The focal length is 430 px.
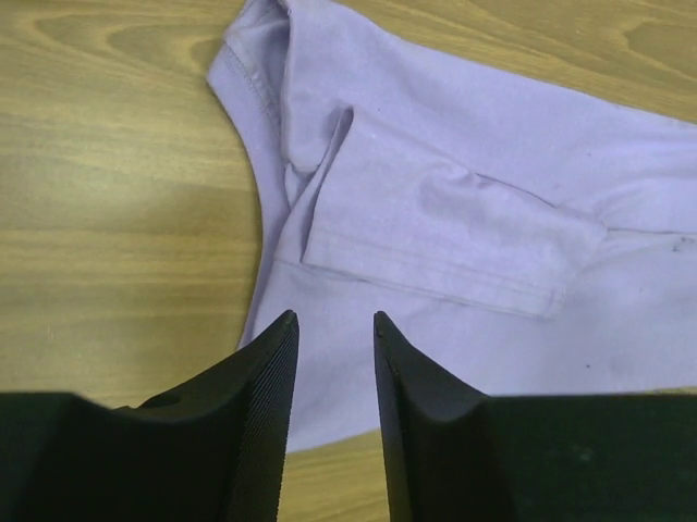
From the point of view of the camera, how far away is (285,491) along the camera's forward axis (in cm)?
25.8

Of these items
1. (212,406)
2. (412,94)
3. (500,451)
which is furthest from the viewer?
(412,94)

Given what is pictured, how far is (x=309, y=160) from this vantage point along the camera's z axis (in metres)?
0.222

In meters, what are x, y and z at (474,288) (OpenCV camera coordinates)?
(0.082, 0.015, 0.286)

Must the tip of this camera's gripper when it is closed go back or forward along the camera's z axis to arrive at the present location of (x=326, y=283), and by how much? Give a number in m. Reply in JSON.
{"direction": "forward", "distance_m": 0.098}

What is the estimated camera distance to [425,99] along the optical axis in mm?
243

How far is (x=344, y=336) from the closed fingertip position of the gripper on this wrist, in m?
0.102

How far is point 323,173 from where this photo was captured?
0.227 metres

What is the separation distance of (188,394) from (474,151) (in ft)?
0.781

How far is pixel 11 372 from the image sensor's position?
19.8 cm

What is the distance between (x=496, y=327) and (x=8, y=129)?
0.296m

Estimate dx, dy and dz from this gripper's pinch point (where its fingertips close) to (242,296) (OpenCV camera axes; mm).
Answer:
(-53, -2, 83)

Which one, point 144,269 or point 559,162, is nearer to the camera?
point 144,269

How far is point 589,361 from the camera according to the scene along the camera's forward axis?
340mm

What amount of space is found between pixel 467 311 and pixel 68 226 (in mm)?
235

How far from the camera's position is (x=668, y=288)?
1.181 feet

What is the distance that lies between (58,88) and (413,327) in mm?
224

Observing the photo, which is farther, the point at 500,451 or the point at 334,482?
the point at 334,482

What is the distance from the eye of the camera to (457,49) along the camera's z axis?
0.852 feet

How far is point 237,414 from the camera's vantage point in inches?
2.83

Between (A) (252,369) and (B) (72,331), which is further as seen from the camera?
(B) (72,331)

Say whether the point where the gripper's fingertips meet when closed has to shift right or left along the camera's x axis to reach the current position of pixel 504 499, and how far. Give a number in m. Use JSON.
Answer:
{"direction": "right", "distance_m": 0.018}

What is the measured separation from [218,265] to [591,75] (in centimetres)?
28.8

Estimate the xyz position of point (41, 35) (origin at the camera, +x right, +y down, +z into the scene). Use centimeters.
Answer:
(-13.5, -10.1, 18.5)

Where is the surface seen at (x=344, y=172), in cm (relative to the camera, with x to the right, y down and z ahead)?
(-0.4, -5.1, 23.3)

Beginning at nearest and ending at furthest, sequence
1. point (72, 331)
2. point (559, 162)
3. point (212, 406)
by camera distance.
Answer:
point (212, 406)
point (72, 331)
point (559, 162)

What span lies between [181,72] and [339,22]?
0.270 ft
